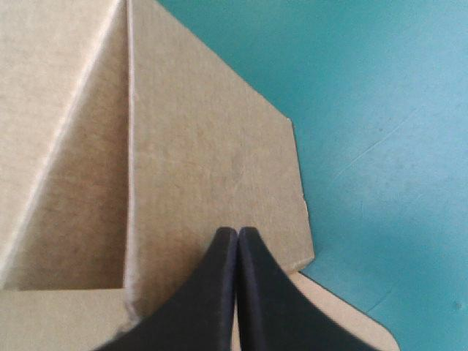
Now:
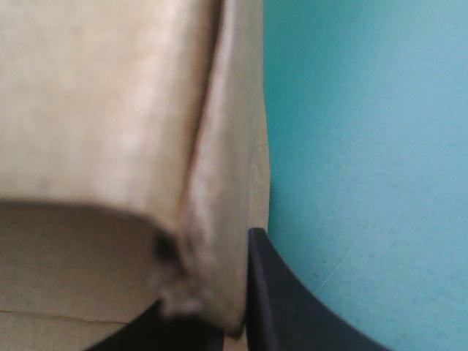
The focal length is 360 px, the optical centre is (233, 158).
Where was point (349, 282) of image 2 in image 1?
[409, 136]
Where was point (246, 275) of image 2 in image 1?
on the gripper
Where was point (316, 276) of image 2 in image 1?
[378, 130]
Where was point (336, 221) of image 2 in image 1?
[406, 83]
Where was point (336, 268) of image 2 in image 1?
[398, 123]
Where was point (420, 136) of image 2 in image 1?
out of view
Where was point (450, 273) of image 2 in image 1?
out of view
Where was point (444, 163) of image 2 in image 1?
out of view
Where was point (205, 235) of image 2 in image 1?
moved
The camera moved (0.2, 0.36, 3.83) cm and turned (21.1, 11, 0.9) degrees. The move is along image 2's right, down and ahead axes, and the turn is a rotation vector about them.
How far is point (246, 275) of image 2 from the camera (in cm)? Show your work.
Match in image 1: it moves with the camera, so can't triangulate
Depth by eye ~ 9.4 cm
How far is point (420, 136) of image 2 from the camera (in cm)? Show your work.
Match in image 1: out of view, so can't triangulate
Depth by eye ~ 23.8 cm
